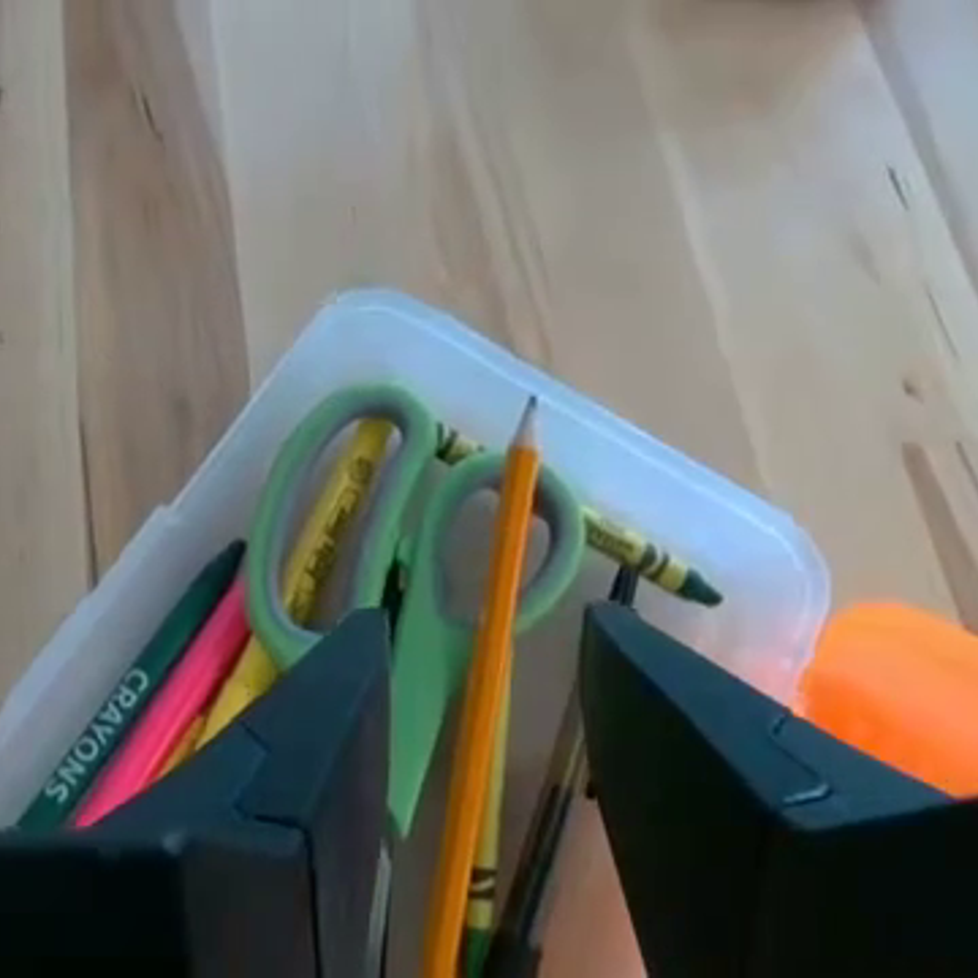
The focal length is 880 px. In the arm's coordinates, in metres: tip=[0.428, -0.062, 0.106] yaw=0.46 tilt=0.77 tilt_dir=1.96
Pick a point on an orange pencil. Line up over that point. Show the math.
Orange pencil: at (493, 656)
Spot straight below the gripper: (420, 733)
Offset right in the image ≈ 0.016 m
Offset up in the image ≈ 0.017 m
Image right, in the arm's axes = (cos(yaw), sin(yaw)) = (cos(0.46), sin(0.46)) = (0.896, 0.444)
Image up, in the arm's axes = (-sin(yaw), cos(yaw)) = (-0.444, 0.896)
Move = offset right * image right + offset up * image up = 0.016 * (0.896, 0.444) + 0.017 * (-0.444, 0.896) = (0.007, 0.022) m
Goal = tip + move = (0.428, -0.062) + (0.007, 0.022) = (0.435, -0.040) m
Distance to move = sqrt(0.007^2 + 0.022^2) = 0.023 m
Lined up to begin with (within 0.02 m)? 0.023 >= 0.02, so no
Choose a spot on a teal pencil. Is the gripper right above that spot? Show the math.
Teal pencil: at (58, 800)
Spot straight below the gripper: (420, 733)
Offset right in the image ≈ -0.075 m
Offset up in the image ≈ -0.013 m
Image right, in the arm's axes = (cos(yaw), sin(yaw)) = (cos(0.46), sin(0.46)) = (0.896, 0.444)
Image up, in the arm's axes = (-sin(yaw), cos(yaw)) = (-0.444, 0.896)
Move = offset right * image right + offset up * image up = -0.075 * (0.896, 0.444) + (-0.013) * (-0.444, 0.896) = (-0.061, -0.045) m
Goal = tip + move = (0.428, -0.062) + (-0.061, -0.045) = (0.367, -0.107) m
Distance to move = sqrt((-0.061)^2 + (-0.045)^2) = 0.076 m
Lined up (within 0.02 m)? 0.076 >= 0.02, so no
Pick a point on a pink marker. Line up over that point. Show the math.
Pink marker: at (196, 677)
Spot straight below the gripper: (420, 733)
Offset right in the image ≈ -0.048 m
Offset up in the image ≈ 0.013 m
Image right, in the arm's axes = (cos(yaw), sin(yaw)) = (cos(0.46), sin(0.46)) = (0.896, 0.444)
Image up, in the arm's axes = (-sin(yaw), cos(yaw)) = (-0.444, 0.896)
Move = offset right * image right + offset up * image up = -0.048 * (0.896, 0.444) + 0.013 * (-0.444, 0.896) = (-0.049, -0.010) m
Goal = tip + move = (0.428, -0.062) + (-0.049, -0.010) = (0.379, -0.072) m
Distance to move = sqrt((-0.049)^2 + (-0.010)^2) = 0.050 m
Lined up to begin with (within 0.02 m)? 0.050 >= 0.02, so no
